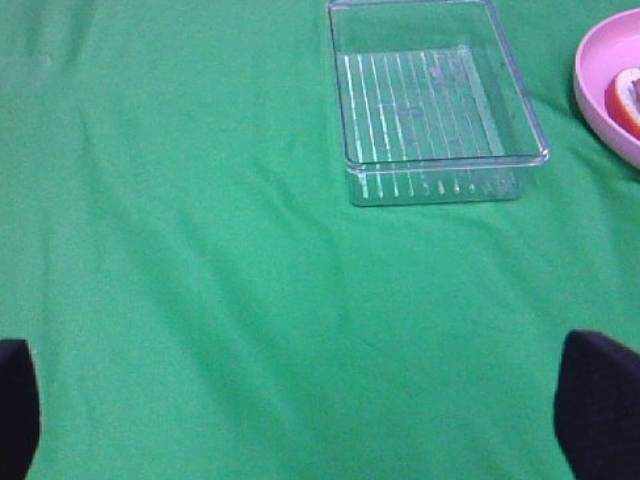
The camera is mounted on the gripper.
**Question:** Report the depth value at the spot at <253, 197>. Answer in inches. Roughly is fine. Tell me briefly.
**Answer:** The camera sees the spot at <253, 197> at a depth of 18 inches.

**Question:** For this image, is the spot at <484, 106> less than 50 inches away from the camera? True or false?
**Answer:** true

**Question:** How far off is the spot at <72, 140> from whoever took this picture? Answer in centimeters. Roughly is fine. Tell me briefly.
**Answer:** The spot at <72, 140> sits 50 centimeters from the camera.

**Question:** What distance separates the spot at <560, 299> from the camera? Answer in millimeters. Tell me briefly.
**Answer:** The distance from the camera to the spot at <560, 299> is 417 millimeters.

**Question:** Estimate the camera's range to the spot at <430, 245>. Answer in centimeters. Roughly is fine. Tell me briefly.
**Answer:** The distance from the camera to the spot at <430, 245> is 44 centimeters.

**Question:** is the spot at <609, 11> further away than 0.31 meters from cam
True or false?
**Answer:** true

